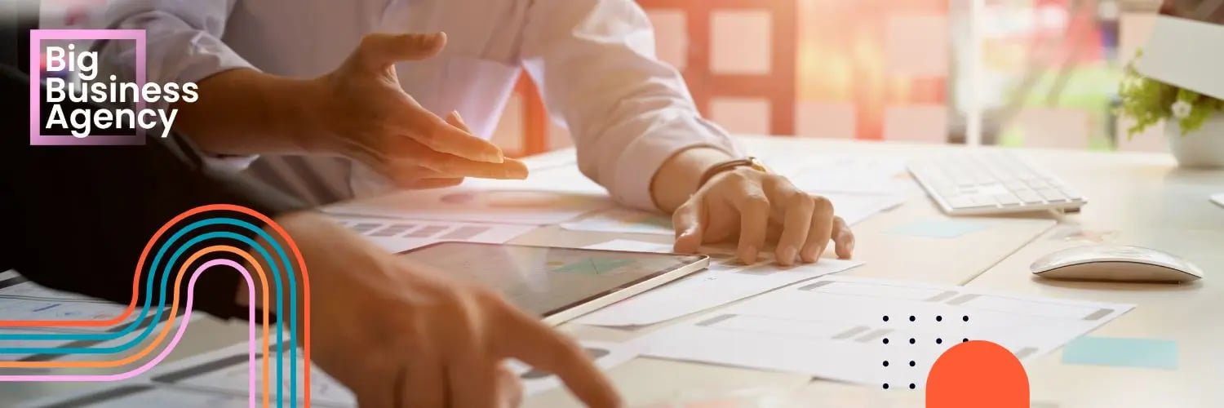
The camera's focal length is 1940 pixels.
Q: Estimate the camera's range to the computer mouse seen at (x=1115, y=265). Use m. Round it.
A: Maybe 1.29 meters.
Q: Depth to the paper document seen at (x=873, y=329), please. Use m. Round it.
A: Close to 1.16 meters.
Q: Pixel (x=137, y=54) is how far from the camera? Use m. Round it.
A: Its depth is about 1.12 meters.
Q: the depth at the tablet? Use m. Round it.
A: I'd estimate 1.26 meters.
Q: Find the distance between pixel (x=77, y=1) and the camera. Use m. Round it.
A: 1.13 meters.
